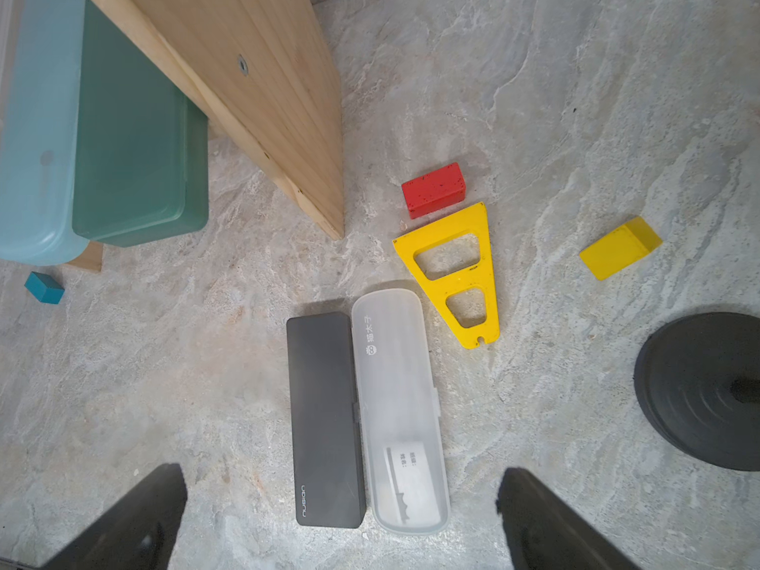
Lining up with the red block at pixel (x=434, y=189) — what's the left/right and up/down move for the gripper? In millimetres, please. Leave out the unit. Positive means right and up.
[93, 23]
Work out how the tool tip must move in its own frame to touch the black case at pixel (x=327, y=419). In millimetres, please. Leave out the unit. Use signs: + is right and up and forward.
[-15, -175, 190]
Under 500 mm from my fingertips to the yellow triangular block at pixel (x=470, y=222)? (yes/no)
yes
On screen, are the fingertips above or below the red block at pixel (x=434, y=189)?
below
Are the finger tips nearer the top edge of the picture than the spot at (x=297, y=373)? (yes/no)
no
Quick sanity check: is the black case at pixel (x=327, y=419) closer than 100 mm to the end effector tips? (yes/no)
no
